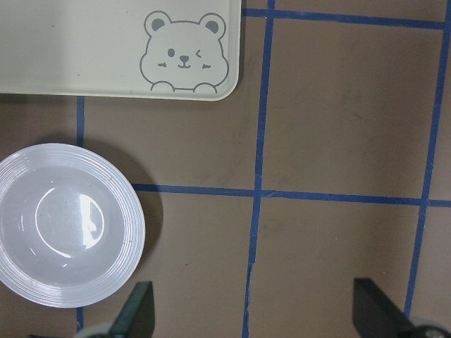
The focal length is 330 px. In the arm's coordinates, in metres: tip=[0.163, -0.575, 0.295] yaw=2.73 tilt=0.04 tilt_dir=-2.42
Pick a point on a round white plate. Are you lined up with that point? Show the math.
Round white plate: at (72, 229)
Going straight down, the gripper lands at: (232, 194)
Error right in the picture ≈ -0.224 m
Error up in the picture ≈ -0.043 m
Picture right, in the arm's axes = (cos(yaw), sin(yaw)) = (cos(2.73), sin(2.73)) = (-0.916, 0.400)
Picture up, in the arm's axes = (-sin(yaw), cos(yaw)) = (-0.400, -0.916)
Move = error right * picture right + error up * picture up = -0.224 * (-0.916, 0.400) + (-0.043) * (-0.400, -0.916) = (0.222, -0.050) m
Goal = tip + move = (0.163, -0.575) + (0.222, -0.050) = (0.385, -0.625) m
Length of the move = sqrt(0.222^2 + (-0.050)^2) = 0.228 m
Lined up (within 0.02 m)? 0.228 >= 0.02, so no
